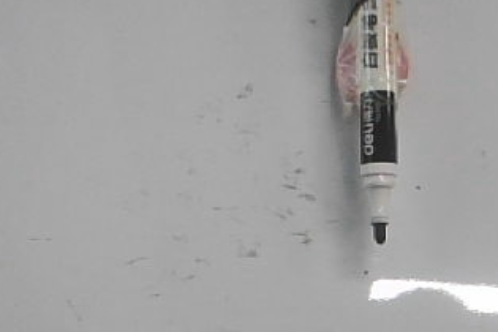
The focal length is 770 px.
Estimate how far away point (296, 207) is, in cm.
32.1
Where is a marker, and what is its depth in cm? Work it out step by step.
Location: (372, 62)
Endpoints: (339, 85), (400, 85)
Span in the image = 400 - 339 = 61 px
Actual span ≈ 2.5 cm
Depth = focal length · actual span / span in the image = 770 · 2.5 / 61 = 31.6 cm
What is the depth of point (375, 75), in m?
0.299
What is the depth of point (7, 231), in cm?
31.9
